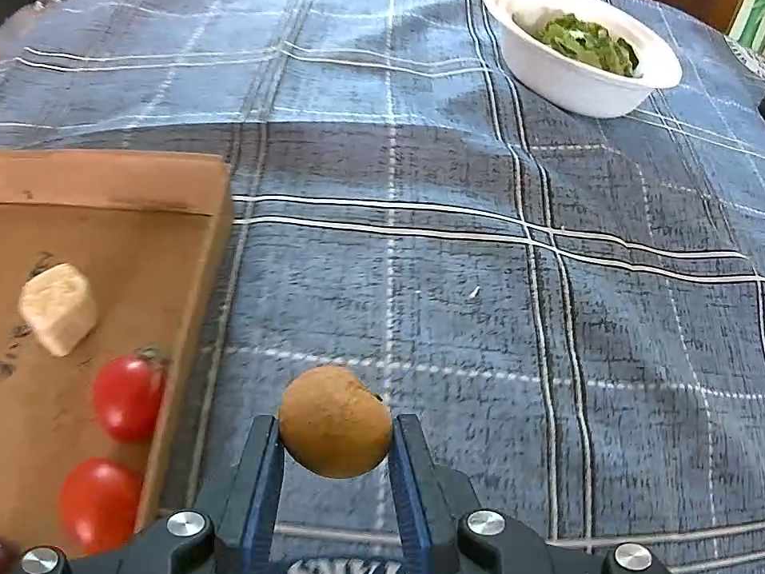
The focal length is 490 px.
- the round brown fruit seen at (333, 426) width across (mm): 28
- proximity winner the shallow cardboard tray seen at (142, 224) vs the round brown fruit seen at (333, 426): round brown fruit
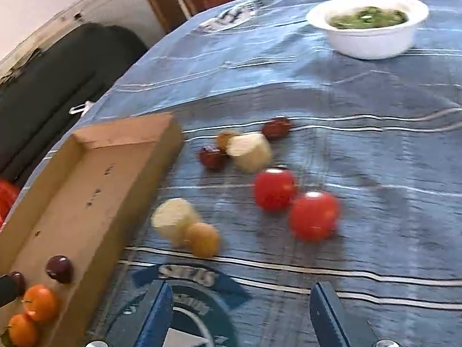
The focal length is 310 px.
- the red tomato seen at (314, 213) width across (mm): 33
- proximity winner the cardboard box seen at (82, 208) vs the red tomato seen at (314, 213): red tomato
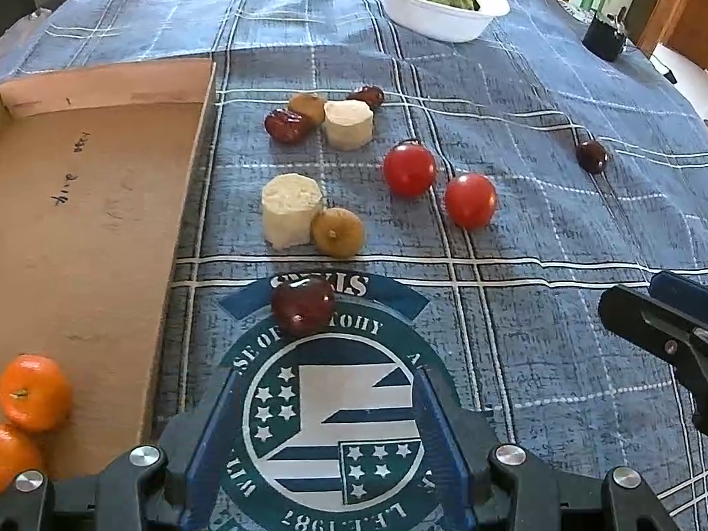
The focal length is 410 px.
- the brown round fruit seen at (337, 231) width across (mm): 27
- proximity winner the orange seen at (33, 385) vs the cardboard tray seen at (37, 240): orange
